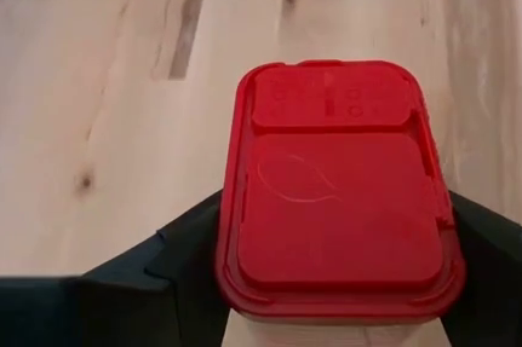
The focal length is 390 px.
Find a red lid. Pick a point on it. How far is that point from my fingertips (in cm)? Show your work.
Where the fingertips would meet: pixel (325, 202), depth ≈ 11.0 cm
Red lid: pixel (338, 249), depth ≈ 7.3 cm
Forward = object depth - fingertip depth = 7.3 - 11.0 = -3.7 cm
Right of the fingertips ≈ -0.1 cm
Down from the fingertips ≈ 0.3 cm
Distance = √(forward² + right² + down²) = √((-3.7)² + (-0.1)² + 0.3²) = 3.7 cm
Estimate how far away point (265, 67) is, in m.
0.103
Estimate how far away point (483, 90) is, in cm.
19.7
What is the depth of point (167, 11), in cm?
23.1
